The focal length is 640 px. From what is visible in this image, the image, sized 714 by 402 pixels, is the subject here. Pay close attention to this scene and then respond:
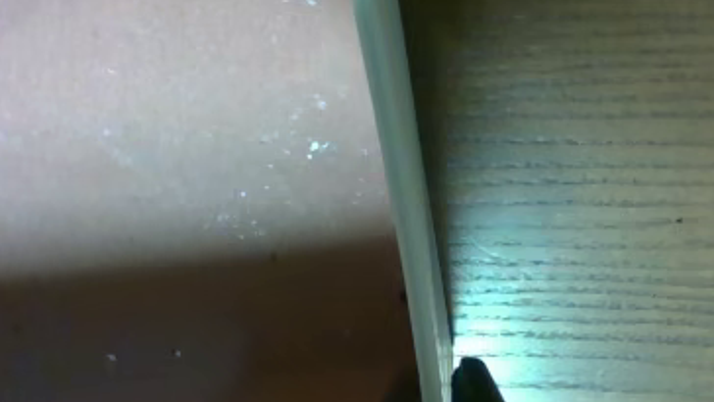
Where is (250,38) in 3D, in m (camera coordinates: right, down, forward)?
(-0.023, -0.036, 0.145)

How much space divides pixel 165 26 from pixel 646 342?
0.140 meters

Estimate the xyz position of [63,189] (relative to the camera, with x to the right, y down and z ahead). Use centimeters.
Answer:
(-7.0, -0.3, 16.5)

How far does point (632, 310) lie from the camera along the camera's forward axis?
156 mm

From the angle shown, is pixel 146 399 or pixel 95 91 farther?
pixel 146 399

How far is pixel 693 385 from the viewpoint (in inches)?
6.36

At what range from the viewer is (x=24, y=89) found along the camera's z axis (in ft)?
0.512

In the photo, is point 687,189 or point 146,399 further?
point 146,399

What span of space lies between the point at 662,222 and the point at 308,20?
0.096 m

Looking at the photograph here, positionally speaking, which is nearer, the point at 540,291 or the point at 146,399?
the point at 540,291

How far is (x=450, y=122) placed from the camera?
5.71 inches

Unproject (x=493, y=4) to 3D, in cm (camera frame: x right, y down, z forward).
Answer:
(3.0, -4.3, 13.5)

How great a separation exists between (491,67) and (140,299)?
10.8 cm

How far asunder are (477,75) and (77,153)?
0.097m

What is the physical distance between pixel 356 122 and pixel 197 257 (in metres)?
0.055

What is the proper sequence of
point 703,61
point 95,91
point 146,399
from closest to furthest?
point 703,61 → point 95,91 → point 146,399

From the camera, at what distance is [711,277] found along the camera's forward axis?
15.0cm

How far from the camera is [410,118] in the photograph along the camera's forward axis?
5.71 inches

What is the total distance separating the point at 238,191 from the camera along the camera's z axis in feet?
0.522

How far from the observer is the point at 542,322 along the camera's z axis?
0.527 feet

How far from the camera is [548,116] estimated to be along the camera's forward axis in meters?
0.141

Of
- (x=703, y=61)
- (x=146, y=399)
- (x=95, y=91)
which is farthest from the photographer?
(x=146, y=399)

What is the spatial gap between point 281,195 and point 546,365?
0.269 feet
